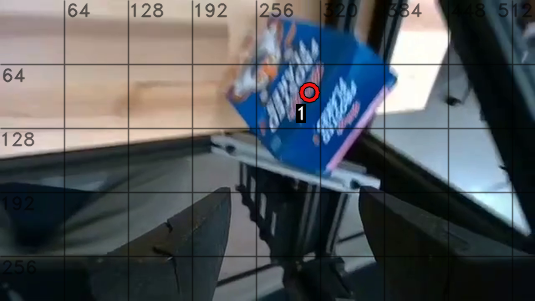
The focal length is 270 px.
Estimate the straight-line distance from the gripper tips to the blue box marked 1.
0.06m
